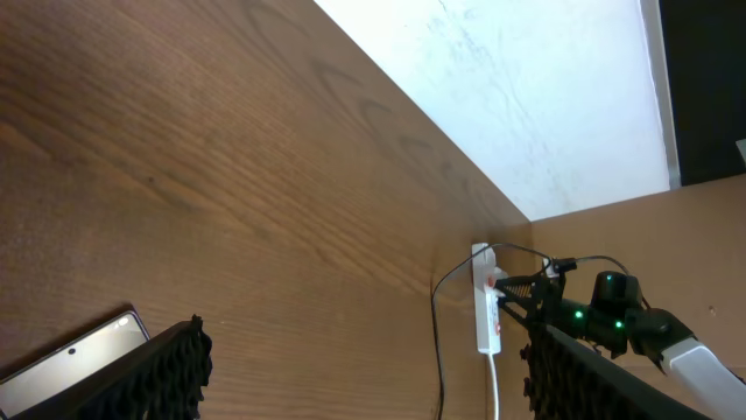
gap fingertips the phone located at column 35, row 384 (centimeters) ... 23.8
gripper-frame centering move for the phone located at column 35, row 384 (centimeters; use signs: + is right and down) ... [-19.5, 11.2]
